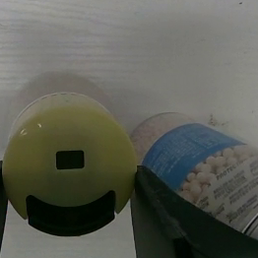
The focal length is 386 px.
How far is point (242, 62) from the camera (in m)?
0.239
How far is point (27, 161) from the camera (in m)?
0.129
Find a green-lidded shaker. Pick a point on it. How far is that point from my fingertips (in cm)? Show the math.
Where the fingertips would meet: at (69, 172), depth ~ 14.9 cm
Green-lidded shaker: at (70, 144), depth ~ 12.7 cm
Ahead = object depth - fingertip depth = 12.7 - 14.9 = -2.2 cm
Right of the fingertips ~ 0.1 cm
Down from the fingertips ~ -1.2 cm
Straight-line distance = sqrt(ahead**2 + right**2 + down**2) = sqrt((-2.2)**2 + 0.1**2 + (-1.2)**2) = 2.5 cm
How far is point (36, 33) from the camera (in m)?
0.221
